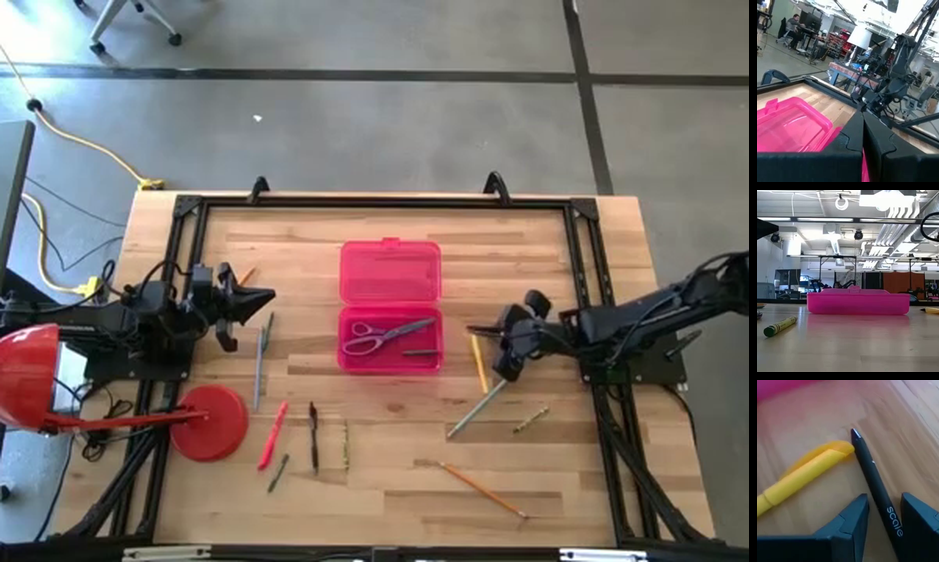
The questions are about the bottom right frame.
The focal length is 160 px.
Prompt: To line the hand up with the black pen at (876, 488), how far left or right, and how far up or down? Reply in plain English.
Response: Needs 5 millimeters to the left and 15 millimeters up to point at the black pen at (876, 488).

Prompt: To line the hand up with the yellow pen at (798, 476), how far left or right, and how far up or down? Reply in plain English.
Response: Needs 48 millimeters to the left and 22 millimeters up to point at the yellow pen at (798, 476).

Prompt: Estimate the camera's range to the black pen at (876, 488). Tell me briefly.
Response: Its depth is about 93 millimeters.

